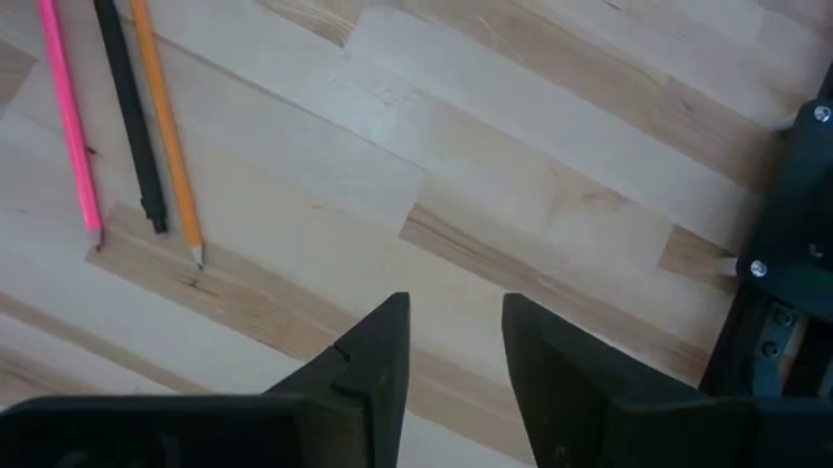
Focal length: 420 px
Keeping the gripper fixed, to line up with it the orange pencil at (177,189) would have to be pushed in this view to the right.
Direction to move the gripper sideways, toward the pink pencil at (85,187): left.
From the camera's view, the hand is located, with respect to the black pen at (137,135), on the right.
